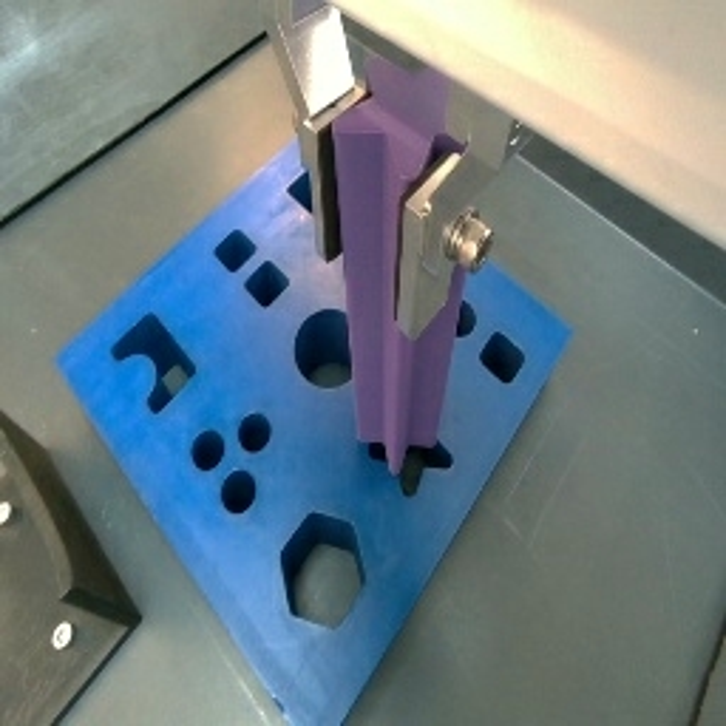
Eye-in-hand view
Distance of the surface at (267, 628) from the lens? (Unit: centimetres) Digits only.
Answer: 20.8
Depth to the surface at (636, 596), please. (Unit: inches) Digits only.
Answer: 10.2
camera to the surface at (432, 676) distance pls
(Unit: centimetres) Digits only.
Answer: 24.3
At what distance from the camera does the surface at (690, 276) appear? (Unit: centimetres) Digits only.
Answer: 34.9
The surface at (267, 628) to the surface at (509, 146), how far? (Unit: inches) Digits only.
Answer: 7.4
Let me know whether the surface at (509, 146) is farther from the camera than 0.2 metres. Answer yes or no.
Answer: no
